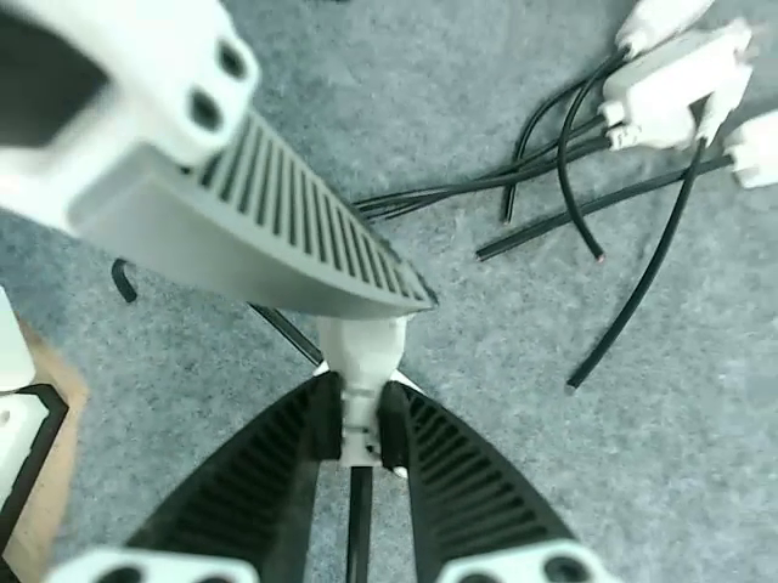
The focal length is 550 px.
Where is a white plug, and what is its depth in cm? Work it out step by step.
Pixel: (751, 145)
Edge pixels: (751, 119), (751, 187)
Span in pixels = 187 - 119 = 68 px
Real span ~ 3.1 cm
Distance = focal length * real span / span in pixels = 550 * 3.1 / 68 = 25.1 cm
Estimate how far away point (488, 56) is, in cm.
26.5
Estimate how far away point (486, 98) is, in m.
0.260
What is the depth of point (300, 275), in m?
0.082
